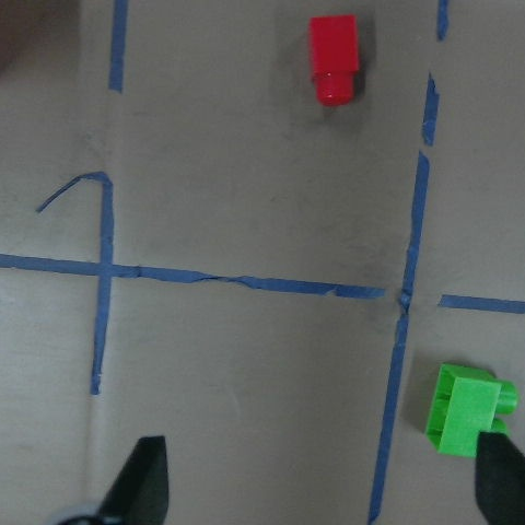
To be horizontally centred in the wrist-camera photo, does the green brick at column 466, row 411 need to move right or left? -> left
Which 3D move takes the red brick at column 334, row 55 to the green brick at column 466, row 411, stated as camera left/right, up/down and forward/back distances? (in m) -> 0.105 metres to the right / 0.256 metres down / 0.039 metres forward
